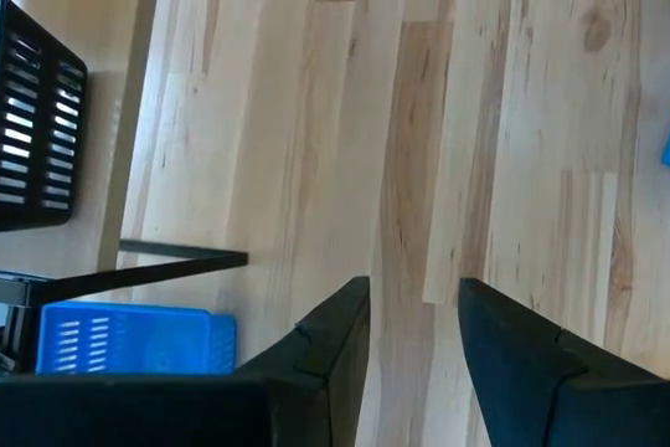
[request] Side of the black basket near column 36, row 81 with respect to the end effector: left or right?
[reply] Left
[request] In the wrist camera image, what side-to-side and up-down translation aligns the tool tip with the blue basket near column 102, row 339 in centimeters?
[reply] Left: 26.9 cm; down: 16.5 cm
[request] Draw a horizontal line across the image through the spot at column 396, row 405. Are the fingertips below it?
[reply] No
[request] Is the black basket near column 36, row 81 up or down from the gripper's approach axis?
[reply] Up
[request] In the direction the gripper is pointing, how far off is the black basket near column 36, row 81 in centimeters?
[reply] Around 10.2 cm
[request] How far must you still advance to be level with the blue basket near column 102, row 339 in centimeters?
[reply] Around 20.9 cm
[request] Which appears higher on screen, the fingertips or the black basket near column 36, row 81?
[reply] The black basket near column 36, row 81
